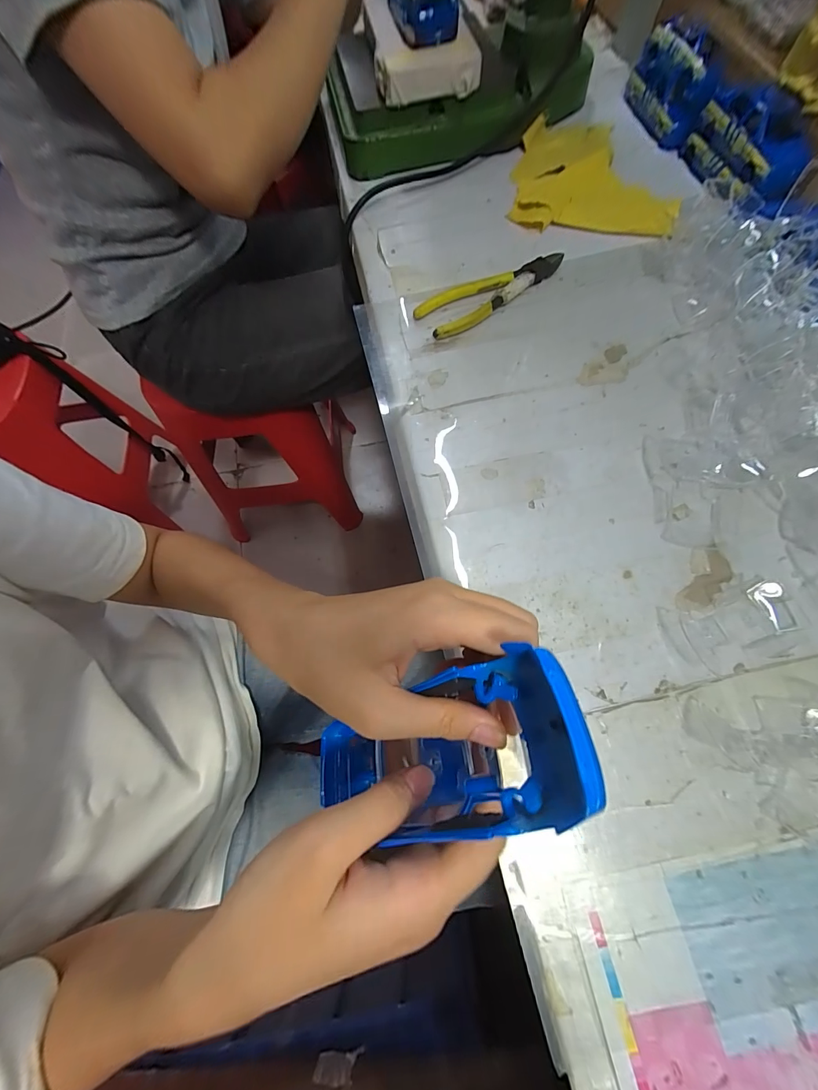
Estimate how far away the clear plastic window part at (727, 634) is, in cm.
24.9
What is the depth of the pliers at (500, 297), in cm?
35.8
